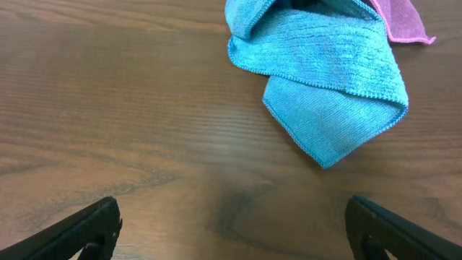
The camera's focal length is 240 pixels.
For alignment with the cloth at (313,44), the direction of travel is right.
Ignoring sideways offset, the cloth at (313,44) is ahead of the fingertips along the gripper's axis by 0.15 meters.
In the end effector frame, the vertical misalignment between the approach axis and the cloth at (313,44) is 0.05 meters up.
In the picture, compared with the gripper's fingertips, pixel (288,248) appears lower.
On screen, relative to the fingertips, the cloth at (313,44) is higher.
